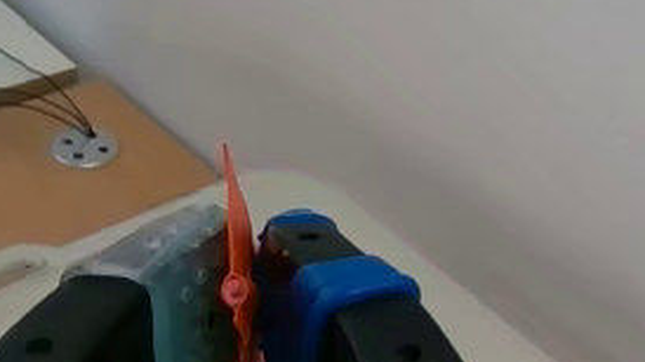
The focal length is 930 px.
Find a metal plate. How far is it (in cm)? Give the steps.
Position in the image: (78, 151)
Opposite edges: (52, 148), (118, 148)
Size in the image = 118 - 52 = 66 px
Actual size ≈ 7.4 cm
Distance = focal length × actual size / size in the image = 930 × 7.4 / 66 = 104.3 cm
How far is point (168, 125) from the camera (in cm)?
110.2
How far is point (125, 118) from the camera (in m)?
1.11
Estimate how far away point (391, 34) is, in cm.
79.2
